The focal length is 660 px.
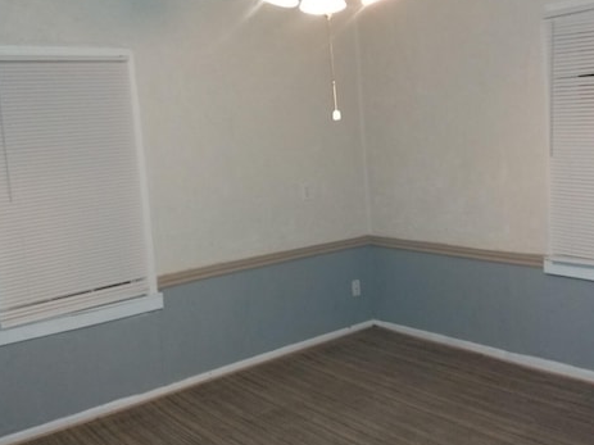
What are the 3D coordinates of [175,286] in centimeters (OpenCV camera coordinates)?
(-74, 39, 406)

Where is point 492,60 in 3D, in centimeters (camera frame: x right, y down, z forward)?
(117, -97, 391)

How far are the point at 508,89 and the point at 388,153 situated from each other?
3.61 ft

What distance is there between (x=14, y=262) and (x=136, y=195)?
2.46ft

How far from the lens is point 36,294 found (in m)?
3.59

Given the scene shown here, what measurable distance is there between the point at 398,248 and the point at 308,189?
0.78 metres

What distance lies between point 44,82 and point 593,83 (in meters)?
2.91

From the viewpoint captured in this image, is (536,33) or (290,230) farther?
(290,230)

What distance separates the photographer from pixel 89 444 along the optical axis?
3.49 meters

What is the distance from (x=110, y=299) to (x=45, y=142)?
3.10 feet

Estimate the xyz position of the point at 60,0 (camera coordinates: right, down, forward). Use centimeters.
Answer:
(-126, -119, 357)

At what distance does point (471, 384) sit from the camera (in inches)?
150

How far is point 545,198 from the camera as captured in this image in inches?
147

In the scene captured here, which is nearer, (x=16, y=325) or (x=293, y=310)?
(x=16, y=325)

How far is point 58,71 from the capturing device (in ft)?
11.8

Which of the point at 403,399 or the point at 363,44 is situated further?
the point at 363,44

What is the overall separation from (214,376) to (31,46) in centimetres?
222

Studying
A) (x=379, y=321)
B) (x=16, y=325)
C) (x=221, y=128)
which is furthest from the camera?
(x=379, y=321)

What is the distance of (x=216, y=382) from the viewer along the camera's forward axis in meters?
4.18

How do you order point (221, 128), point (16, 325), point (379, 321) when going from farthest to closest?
point (379, 321) > point (221, 128) > point (16, 325)

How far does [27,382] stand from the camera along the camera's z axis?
11.8 feet

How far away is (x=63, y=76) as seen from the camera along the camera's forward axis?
3.61 meters

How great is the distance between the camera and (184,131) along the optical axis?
4.05 m
